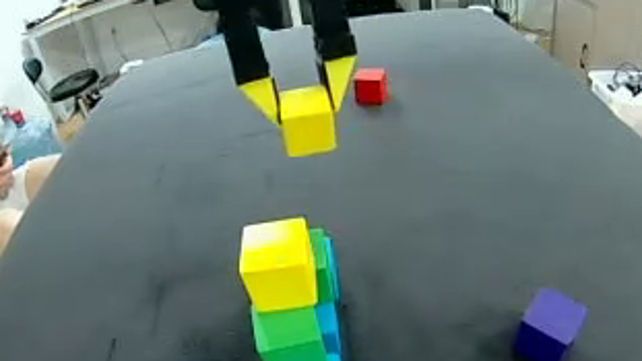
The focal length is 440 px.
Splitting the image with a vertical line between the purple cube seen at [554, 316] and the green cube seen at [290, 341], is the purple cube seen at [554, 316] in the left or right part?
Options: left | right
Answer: right
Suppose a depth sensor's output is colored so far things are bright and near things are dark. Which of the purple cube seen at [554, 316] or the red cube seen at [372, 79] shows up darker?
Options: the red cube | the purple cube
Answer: the purple cube
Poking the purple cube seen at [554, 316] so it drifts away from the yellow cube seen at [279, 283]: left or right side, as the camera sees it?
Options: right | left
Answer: left
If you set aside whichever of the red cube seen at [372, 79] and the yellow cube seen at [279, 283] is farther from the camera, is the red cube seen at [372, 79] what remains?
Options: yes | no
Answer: no
